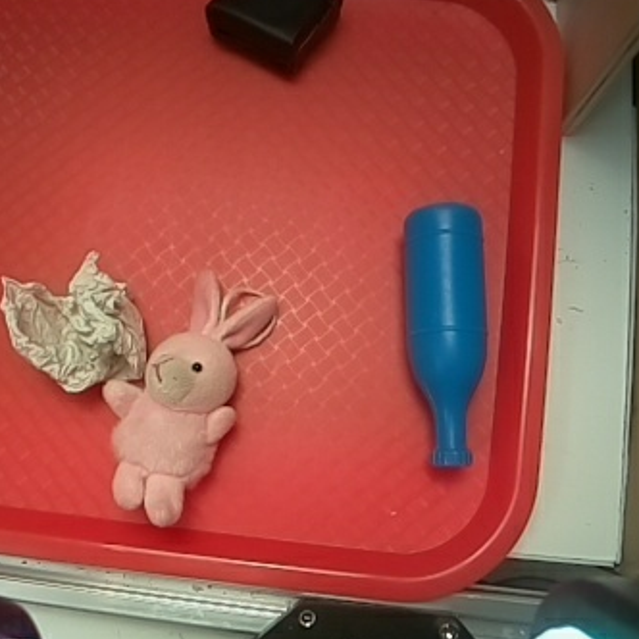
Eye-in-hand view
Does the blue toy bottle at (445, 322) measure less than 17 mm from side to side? No
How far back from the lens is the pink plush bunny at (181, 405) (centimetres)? 25.4
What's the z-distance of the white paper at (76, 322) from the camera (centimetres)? 26.0
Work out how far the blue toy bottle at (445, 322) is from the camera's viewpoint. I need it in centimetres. 25.7
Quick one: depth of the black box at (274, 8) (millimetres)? 279
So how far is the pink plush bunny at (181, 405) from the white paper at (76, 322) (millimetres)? 56
